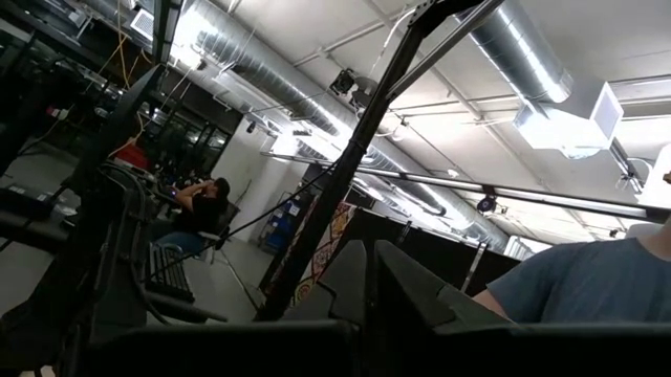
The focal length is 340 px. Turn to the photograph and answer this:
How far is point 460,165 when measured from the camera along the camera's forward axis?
4585 mm

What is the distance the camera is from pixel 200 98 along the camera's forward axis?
500.9 cm

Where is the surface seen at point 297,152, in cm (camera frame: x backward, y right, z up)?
(-531.6, -63.9, 62.1)

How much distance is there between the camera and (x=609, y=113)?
2.131 m

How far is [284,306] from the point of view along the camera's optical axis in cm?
66.4

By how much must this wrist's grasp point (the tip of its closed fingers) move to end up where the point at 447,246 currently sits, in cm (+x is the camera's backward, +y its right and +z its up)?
(-276.6, 91.3, -44.3)

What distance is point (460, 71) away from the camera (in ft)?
9.795

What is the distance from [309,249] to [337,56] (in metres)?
3.377

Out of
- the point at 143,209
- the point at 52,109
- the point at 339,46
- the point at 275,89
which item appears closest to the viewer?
the point at 143,209

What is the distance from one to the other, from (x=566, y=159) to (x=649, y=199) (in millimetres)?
719

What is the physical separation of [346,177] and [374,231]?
9.236ft

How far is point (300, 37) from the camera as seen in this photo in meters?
3.644

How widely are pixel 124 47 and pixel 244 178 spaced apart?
244.9 centimetres

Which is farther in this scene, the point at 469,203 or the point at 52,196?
the point at 469,203

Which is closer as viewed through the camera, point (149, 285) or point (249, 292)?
point (149, 285)

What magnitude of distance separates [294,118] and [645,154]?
12.417 feet

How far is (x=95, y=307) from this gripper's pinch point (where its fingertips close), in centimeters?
39.5

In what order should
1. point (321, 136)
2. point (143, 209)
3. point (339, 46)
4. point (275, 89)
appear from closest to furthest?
point (143, 209)
point (339, 46)
point (275, 89)
point (321, 136)

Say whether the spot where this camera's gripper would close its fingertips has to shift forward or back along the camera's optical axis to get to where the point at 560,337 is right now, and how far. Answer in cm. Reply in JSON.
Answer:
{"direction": "back", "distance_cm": 7.3}

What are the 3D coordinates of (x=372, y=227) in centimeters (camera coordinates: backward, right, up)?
(-348.0, 35.3, -36.5)

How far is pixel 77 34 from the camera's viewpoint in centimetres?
457.9

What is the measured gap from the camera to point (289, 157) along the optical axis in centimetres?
522.6

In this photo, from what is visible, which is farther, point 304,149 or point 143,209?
point 304,149

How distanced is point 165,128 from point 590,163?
517.3 centimetres

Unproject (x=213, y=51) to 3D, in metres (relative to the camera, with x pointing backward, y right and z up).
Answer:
(-4.015, -1.483, 1.669)

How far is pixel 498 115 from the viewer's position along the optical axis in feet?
10.768

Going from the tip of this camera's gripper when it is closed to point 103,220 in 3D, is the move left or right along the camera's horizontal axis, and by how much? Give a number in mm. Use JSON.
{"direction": "left", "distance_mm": 370}
